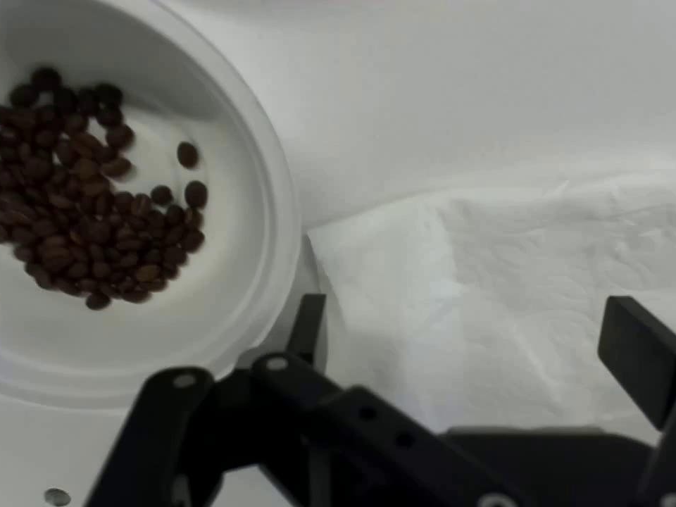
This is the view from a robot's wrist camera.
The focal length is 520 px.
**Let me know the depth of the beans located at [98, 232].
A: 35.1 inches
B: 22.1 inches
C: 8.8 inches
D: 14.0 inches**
C: 8.8 inches

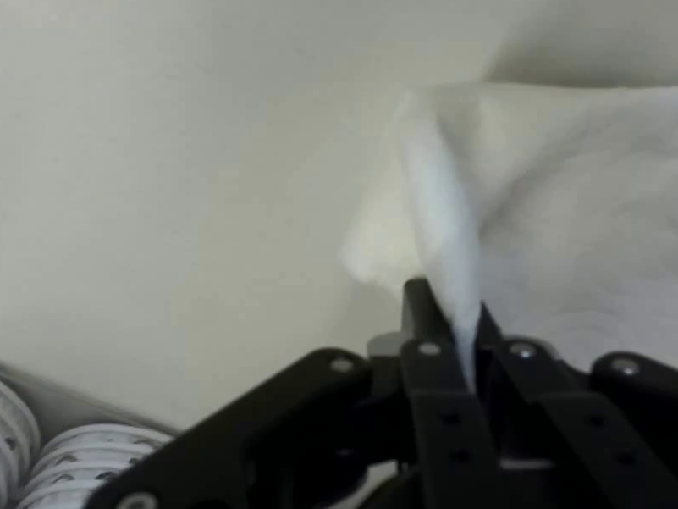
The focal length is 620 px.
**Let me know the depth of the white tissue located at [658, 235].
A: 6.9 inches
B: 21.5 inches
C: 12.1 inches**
A: 6.9 inches

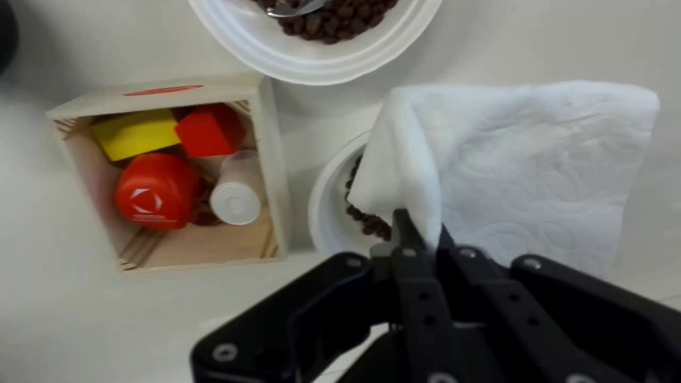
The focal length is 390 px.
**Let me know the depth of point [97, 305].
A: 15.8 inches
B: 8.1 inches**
A: 15.8 inches

